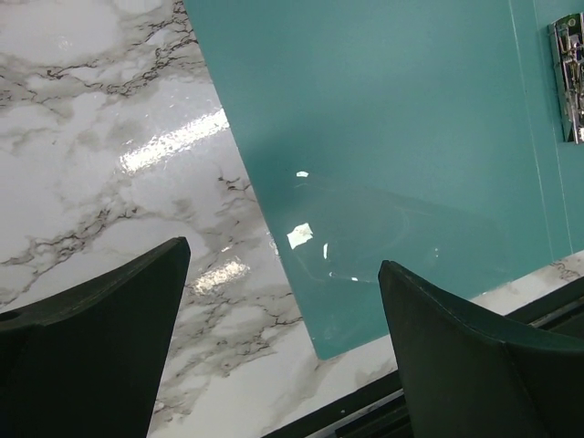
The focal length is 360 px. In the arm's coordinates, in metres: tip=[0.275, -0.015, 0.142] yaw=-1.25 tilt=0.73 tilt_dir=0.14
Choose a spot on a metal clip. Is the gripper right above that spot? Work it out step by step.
Metal clip: pixel (567, 32)
Going straight down, the gripper lands at: (259, 222)
Offset right in the picture ≈ 0.244 m
Offset up in the picture ≈ 0.147 m
Picture right, in the arm's axes = (cos(yaw), sin(yaw)) = (cos(-1.25), sin(-1.25)) = (0.315, -0.949)
Picture up, in the arm's axes = (-sin(yaw), cos(yaw)) = (0.949, 0.315)
Move = offset right × picture right + offset up × picture up = 0.244 × (0.315, -0.949) + 0.147 × (0.949, 0.315) = (0.216, -0.185) m
Target = tip + move = (0.275, -0.015) + (0.216, -0.185) = (0.491, -0.200) m
Length of the move = √(0.216² + (-0.185)²) = 0.284 m
Lined up (within 0.02 m)? 0.284 ≥ 0.02, so no
